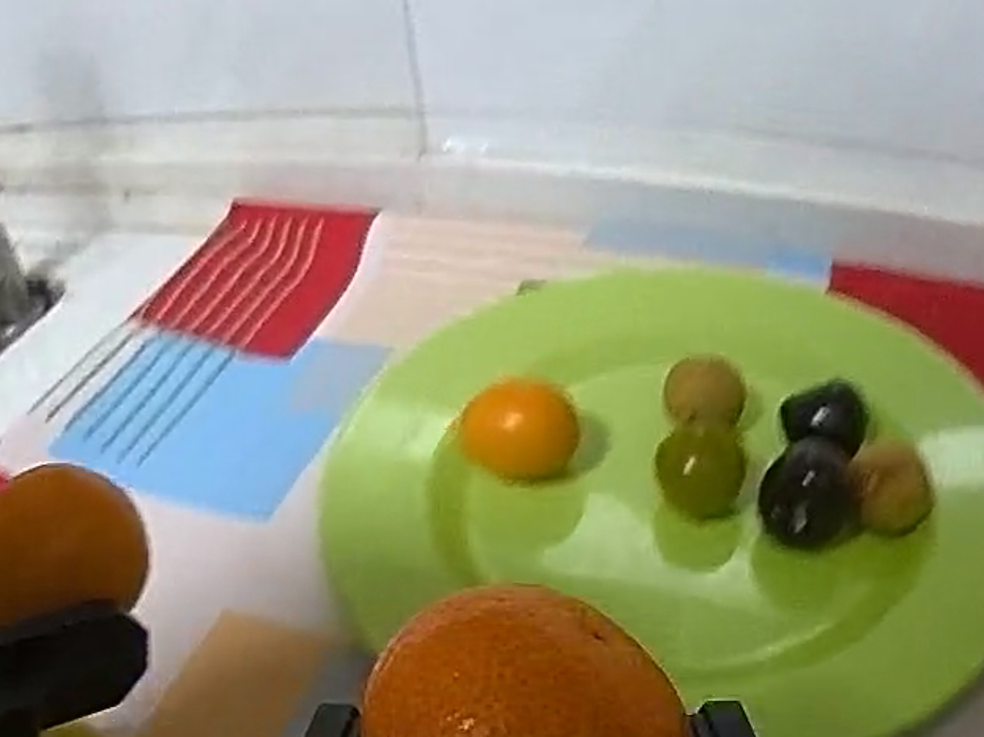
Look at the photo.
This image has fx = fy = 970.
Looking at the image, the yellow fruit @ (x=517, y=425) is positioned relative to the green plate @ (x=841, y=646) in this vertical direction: up.
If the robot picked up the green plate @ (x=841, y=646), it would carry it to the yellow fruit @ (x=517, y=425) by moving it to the left in the frame.
